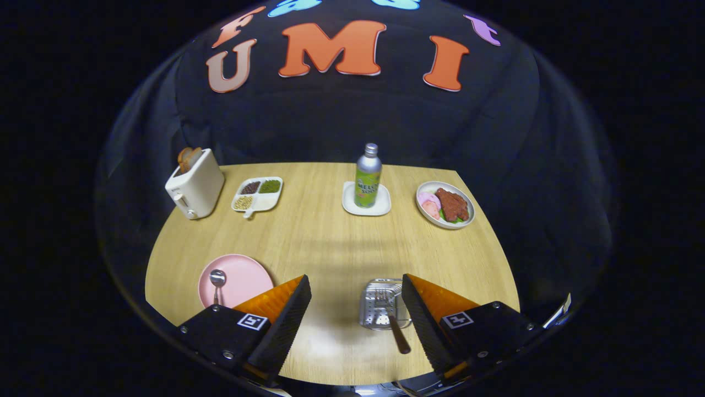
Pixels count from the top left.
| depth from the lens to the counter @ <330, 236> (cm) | 41.9 |
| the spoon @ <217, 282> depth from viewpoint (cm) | 27.5 |
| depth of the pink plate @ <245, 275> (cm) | 31.1 |
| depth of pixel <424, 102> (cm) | 51.6 |
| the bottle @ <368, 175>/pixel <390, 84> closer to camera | bottle @ <368, 175> |
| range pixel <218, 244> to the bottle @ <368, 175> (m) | 0.434 |
